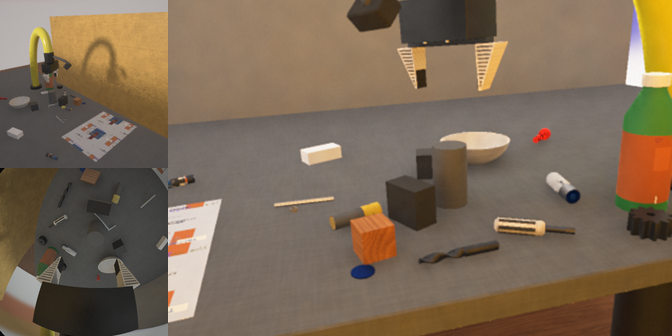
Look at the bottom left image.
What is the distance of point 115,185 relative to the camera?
136 mm

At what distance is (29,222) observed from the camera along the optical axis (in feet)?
2.110

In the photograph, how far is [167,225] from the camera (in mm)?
159

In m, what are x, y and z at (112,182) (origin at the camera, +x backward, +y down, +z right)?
(-0.131, -0.194, 0.072)

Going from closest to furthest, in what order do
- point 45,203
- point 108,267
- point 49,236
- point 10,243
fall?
point 45,203, point 49,236, point 108,267, point 10,243

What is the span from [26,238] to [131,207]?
3.468 feet

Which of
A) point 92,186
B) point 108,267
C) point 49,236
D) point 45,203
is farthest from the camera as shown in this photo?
point 108,267

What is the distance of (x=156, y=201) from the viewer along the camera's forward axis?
122 millimetres

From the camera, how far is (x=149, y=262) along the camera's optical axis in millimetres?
330

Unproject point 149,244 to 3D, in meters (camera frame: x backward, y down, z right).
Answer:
(-0.246, -0.037, 0.296)

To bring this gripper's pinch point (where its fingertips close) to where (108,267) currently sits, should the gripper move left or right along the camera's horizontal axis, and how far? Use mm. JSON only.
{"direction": "right", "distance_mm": 123}

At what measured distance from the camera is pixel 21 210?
0.403 meters

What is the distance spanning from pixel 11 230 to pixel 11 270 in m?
0.513

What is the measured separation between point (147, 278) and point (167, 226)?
519mm

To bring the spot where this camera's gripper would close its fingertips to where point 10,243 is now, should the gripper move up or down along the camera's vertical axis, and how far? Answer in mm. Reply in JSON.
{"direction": "up", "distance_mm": 95}

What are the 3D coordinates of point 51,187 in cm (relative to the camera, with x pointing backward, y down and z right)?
(-15.6, -20.1, -10.6)

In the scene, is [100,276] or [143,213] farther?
[100,276]

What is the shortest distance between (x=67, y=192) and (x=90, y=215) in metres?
0.105

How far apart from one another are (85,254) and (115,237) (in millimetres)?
154

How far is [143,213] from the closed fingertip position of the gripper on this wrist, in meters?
0.245

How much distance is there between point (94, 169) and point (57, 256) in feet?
1.336

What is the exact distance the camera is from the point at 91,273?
468mm

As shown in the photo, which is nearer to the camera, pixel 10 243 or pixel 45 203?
pixel 45 203

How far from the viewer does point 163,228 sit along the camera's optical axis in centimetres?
17.3

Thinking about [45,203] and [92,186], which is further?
[45,203]

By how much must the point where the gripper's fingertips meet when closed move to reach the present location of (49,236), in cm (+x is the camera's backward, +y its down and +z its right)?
(-17.1, -8.2, -16.0)

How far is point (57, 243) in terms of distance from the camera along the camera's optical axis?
1.045 feet
